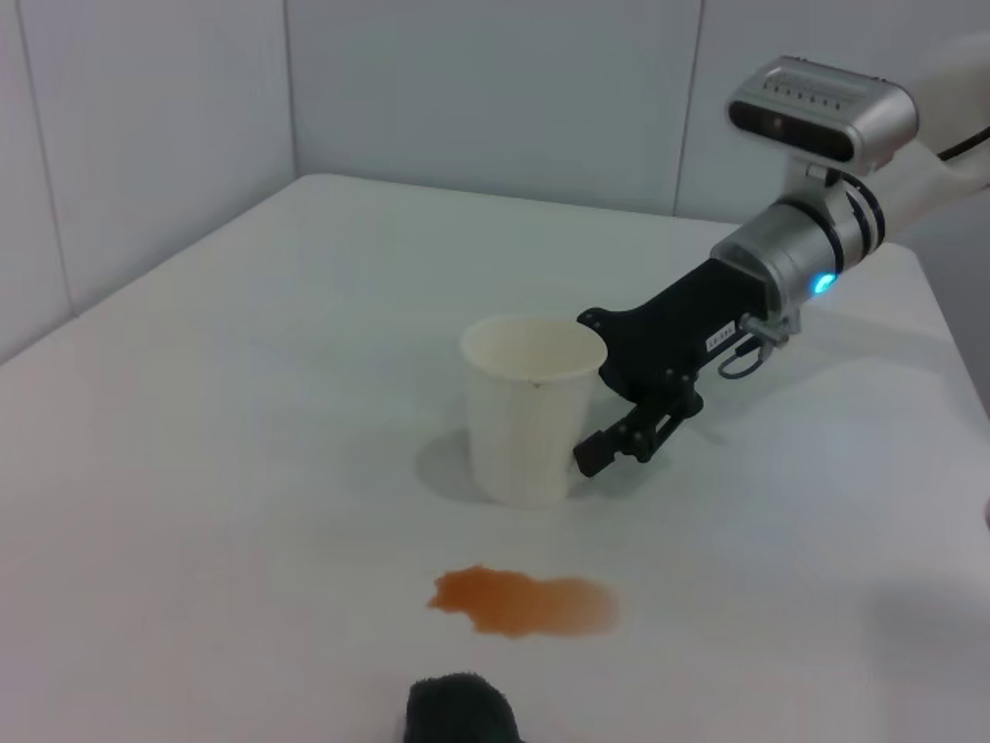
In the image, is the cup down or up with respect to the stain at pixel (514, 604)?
Up.
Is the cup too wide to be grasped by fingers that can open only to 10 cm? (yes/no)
No.
